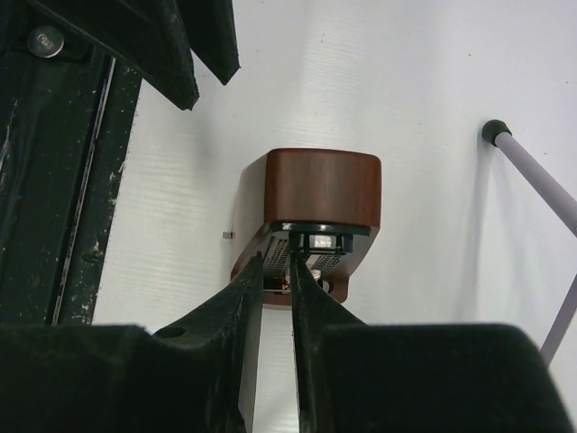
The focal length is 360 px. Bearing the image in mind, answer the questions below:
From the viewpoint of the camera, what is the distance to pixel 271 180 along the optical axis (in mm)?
112

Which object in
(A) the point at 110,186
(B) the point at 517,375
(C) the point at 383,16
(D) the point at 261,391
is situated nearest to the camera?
(B) the point at 517,375

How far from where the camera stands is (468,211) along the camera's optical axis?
323 millimetres

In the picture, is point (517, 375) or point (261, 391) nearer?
point (517, 375)

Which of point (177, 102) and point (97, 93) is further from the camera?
point (97, 93)

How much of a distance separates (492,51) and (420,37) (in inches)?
2.94

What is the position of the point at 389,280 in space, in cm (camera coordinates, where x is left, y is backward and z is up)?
(-8.6, -30.9, -5.5)

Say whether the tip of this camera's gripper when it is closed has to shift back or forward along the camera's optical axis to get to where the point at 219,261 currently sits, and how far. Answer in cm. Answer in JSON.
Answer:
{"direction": "forward", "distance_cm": 15.1}

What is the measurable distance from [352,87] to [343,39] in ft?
0.164

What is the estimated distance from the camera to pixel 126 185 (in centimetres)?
30.3

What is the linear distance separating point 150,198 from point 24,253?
0.364ft

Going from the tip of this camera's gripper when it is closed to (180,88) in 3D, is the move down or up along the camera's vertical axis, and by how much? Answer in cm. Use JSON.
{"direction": "up", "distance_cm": 7.6}

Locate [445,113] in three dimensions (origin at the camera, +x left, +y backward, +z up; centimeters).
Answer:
(-14.8, -33.5, 10.0)

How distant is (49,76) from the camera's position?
0.308 meters

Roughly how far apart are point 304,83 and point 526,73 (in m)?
0.223

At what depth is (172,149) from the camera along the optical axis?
1.018 ft

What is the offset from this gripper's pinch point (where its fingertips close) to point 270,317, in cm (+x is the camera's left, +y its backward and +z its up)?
(1.1, -14.8, -6.3)

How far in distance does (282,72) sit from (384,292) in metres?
0.220

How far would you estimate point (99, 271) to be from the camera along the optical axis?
30.3cm

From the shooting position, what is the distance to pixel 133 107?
32.5cm

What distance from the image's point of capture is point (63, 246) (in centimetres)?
29.7

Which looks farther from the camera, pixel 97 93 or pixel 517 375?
pixel 97 93

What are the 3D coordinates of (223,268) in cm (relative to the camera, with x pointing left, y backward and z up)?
(5.7, -30.0, -4.2)

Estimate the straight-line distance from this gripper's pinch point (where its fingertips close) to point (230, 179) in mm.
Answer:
177

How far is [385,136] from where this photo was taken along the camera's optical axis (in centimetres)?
32.7

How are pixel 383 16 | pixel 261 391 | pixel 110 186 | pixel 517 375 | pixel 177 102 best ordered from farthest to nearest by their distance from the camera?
pixel 383 16, pixel 110 186, pixel 261 391, pixel 177 102, pixel 517 375

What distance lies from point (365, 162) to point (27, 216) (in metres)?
0.304
